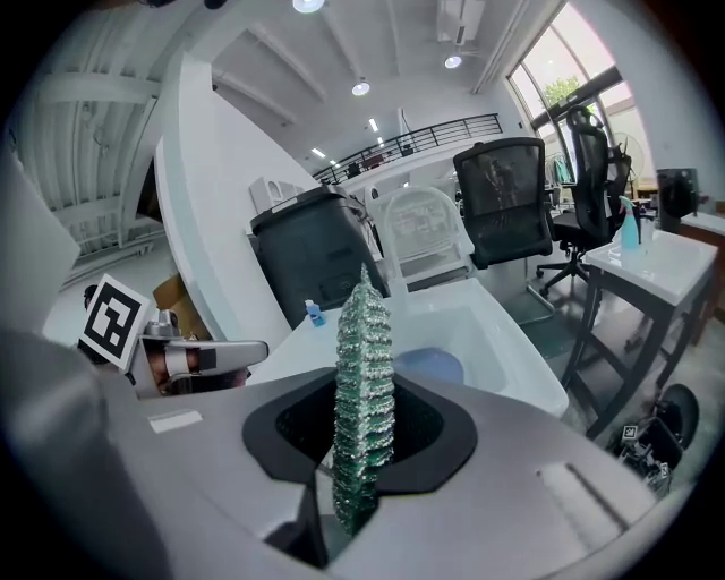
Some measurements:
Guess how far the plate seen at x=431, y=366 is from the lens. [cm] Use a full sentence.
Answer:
The plate seen at x=431, y=366 is at a depth of 45.4 cm.
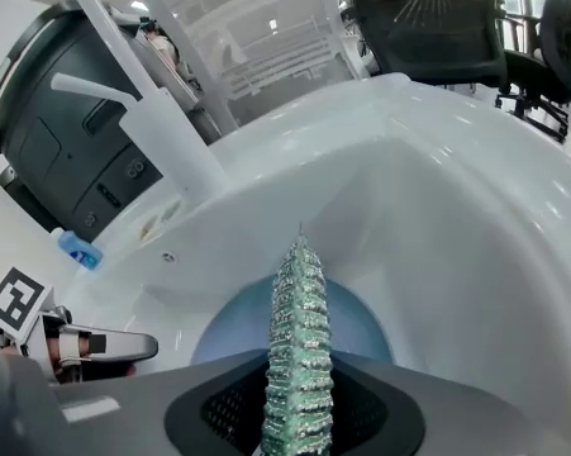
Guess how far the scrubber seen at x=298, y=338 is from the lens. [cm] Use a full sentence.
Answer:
The scrubber seen at x=298, y=338 is at a depth of 7.2 cm.
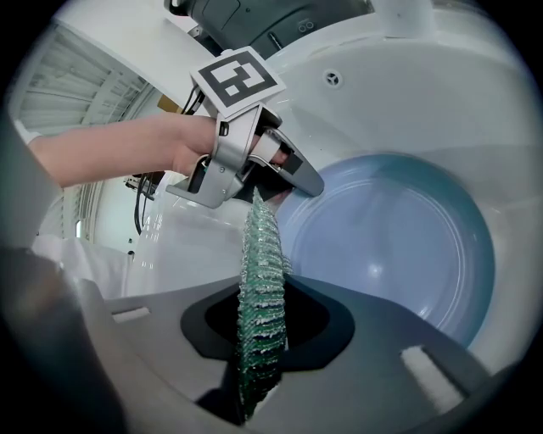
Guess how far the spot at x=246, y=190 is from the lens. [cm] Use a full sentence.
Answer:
The spot at x=246, y=190 is at a depth of 16.5 cm.
